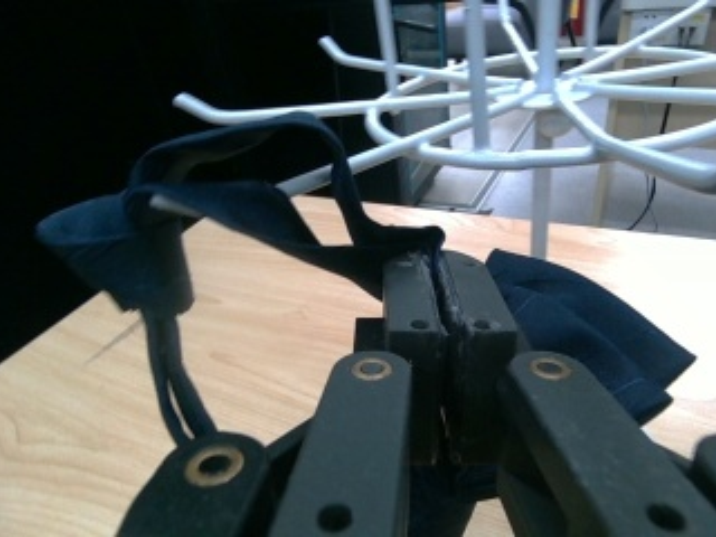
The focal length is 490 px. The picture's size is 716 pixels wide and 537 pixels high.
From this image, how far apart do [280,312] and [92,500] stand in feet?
0.568

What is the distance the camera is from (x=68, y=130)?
102.9 centimetres

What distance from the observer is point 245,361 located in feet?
1.172

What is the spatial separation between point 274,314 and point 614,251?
0.945 feet

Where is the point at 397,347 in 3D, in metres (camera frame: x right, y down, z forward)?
(0.007, 0.013, 0.079)

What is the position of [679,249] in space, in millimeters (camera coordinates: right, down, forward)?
(268, -16, 386)

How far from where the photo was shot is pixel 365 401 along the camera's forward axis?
0.064m

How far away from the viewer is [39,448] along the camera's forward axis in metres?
0.320

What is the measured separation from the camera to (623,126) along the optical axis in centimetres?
129.4

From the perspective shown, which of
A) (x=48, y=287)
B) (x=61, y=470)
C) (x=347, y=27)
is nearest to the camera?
(x=61, y=470)

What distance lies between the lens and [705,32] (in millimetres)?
1093

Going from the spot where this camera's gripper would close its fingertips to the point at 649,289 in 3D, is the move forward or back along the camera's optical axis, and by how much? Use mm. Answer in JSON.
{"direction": "forward", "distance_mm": 241}

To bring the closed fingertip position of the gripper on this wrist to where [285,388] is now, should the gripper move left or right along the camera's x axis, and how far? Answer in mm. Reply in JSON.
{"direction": "left", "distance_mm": 65}

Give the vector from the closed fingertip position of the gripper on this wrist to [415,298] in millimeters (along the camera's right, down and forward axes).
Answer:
(-6, -1, -23)

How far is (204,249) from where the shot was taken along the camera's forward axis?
0.500 metres

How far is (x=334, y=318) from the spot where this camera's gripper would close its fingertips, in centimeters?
27.4

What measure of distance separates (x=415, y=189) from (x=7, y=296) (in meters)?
1.281

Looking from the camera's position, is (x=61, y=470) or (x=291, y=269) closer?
(x=61, y=470)

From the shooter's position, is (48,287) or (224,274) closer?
(224,274)

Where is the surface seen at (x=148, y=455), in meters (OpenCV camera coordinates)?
(-0.126, 0.113, 0.303)

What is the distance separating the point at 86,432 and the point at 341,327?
179 mm

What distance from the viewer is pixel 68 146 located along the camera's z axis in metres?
1.033

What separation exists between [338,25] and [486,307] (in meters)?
1.291

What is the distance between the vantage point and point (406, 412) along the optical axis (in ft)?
0.201

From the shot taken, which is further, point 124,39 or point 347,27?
point 347,27

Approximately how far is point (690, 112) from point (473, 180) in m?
0.875

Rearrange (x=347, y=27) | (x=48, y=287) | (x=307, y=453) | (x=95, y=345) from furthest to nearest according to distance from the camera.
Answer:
(x=347, y=27), (x=48, y=287), (x=95, y=345), (x=307, y=453)
